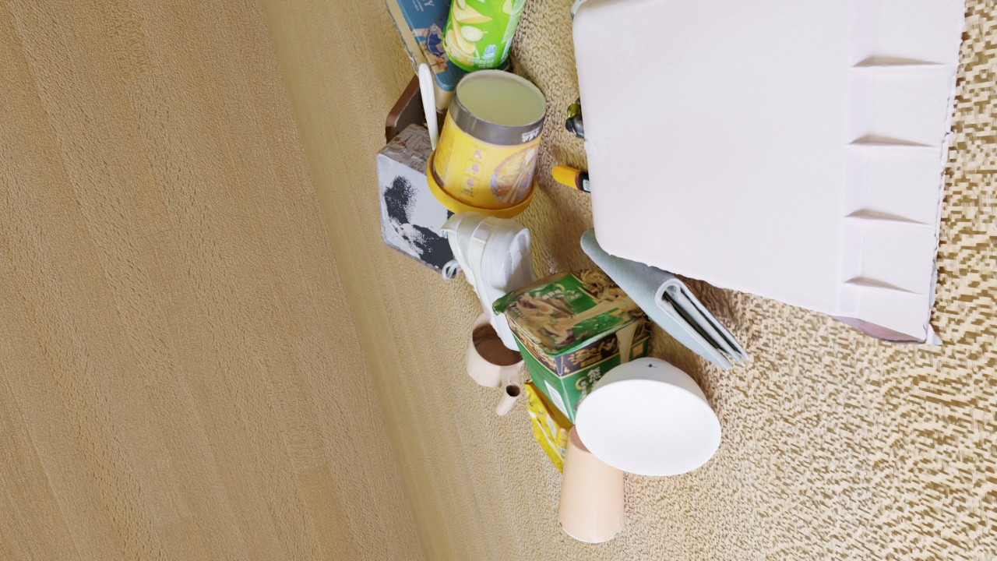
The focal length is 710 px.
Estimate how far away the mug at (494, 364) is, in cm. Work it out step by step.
Edges: (472, 326), (520, 394)
Physical size ~ 11.2 cm
Apparent size = sqrt((520 - 472)**2 + (394 - 326)**2) = 83 px
Depth = focal length * physical size / apparent size = 710 * 11.2 / 83 = 95.8 cm
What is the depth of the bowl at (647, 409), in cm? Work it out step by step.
Edges: (574, 423), (720, 424)
Physical size ~ 12.5 cm
Apparent size = sqrt((720 - 574)**2 + (424 - 423)**2) = 146 px
Depth = focal length * physical size / apparent size = 710 * 12.5 / 146 = 60.8 cm
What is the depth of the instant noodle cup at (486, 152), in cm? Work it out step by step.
Edges: (488, 69), (488, 214)
Physical size ~ 14.9 cm
Apparent size = 214 - 69 = 145 px
Depth = focal length * physical size / apparent size = 710 * 14.9 / 145 = 73.0 cm
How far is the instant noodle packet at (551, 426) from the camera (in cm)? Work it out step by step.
Edges: (527, 381), (562, 471)
Physical size ~ 12.2 cm
Apparent size = sqrt((562 - 527)**2 + (471 - 381)**2) = 97 px
Depth = focal length * physical size / apparent size = 710 * 12.2 / 97 = 89.3 cm
